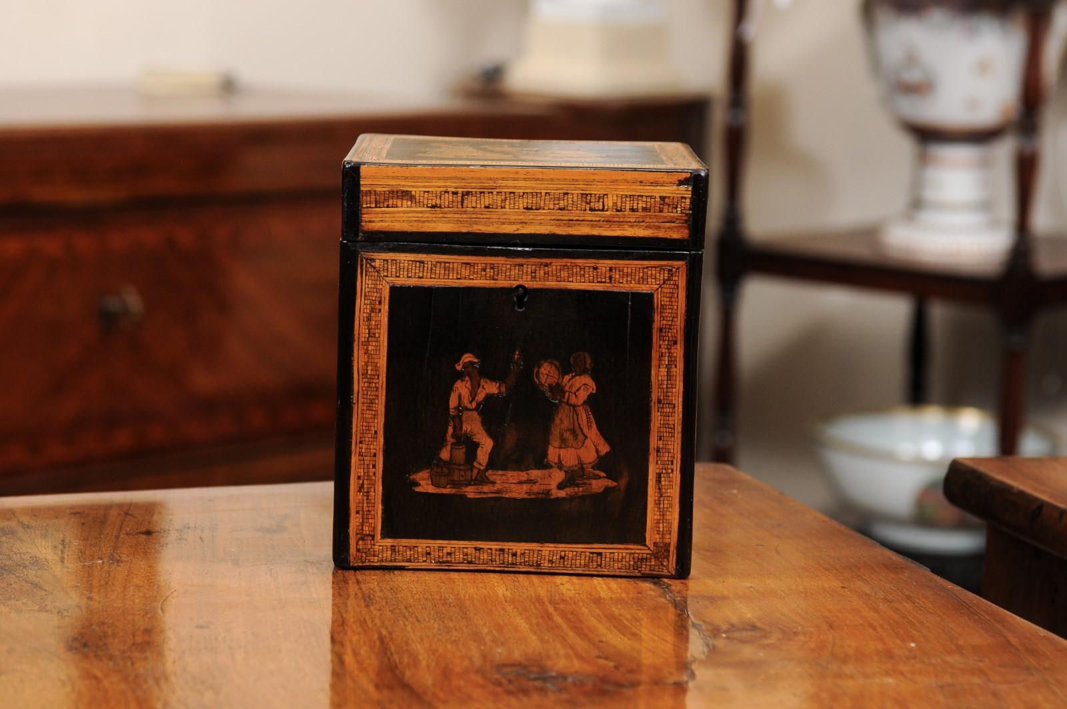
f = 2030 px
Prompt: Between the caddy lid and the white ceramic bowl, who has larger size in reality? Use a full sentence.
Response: In the comparison of the caddy lid and the white ceramic bowl, the larger is the white ceramic bowl.

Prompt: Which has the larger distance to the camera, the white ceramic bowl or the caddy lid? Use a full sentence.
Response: Ranking the white ceramic bowl and the caddy lid by depth, the farther comes out as the white ceramic bowl.

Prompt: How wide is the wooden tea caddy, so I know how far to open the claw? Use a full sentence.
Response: Width-wise, the wooden tea caddy comes in at 11.3 cm.

